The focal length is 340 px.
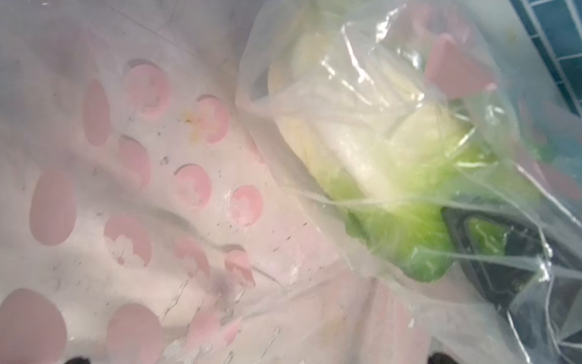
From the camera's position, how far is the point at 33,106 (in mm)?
146

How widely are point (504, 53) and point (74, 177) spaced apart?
49.9 centimetres

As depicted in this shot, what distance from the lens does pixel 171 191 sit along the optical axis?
19.0 centimetres

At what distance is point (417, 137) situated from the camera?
0.183m

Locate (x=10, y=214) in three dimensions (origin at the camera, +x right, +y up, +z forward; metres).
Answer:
(-0.129, -0.014, 0.144)

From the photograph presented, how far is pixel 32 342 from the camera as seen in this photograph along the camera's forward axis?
15.3 cm

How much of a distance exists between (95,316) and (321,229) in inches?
6.26

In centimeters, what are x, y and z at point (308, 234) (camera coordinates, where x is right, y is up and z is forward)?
(1.1, -3.7, 25.7)

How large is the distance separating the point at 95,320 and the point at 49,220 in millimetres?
54

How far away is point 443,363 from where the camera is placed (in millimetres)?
91

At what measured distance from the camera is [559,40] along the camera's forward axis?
1.700ft

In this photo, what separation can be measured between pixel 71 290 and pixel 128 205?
0.152ft

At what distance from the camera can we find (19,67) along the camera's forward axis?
0.466 feet

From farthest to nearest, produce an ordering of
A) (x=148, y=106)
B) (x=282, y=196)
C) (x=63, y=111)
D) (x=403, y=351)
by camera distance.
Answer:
1. (x=403, y=351)
2. (x=282, y=196)
3. (x=148, y=106)
4. (x=63, y=111)

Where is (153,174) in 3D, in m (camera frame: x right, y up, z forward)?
(-0.077, 0.004, 0.183)

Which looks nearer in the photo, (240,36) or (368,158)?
(368,158)

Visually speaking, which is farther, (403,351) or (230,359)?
(403,351)

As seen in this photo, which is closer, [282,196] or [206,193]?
[206,193]

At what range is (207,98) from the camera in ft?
0.656

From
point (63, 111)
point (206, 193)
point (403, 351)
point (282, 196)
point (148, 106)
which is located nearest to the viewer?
point (63, 111)

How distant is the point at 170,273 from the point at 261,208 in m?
0.069

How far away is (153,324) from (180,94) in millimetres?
123

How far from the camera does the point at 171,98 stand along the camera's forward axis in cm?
18.6
